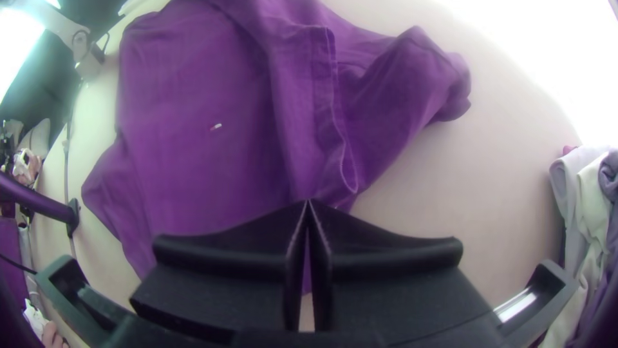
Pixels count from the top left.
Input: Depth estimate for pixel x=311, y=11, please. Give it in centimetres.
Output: 21.6 cm
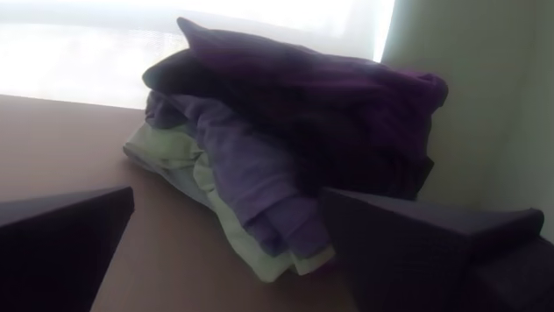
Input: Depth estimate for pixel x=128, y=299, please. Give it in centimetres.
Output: 18.8 cm
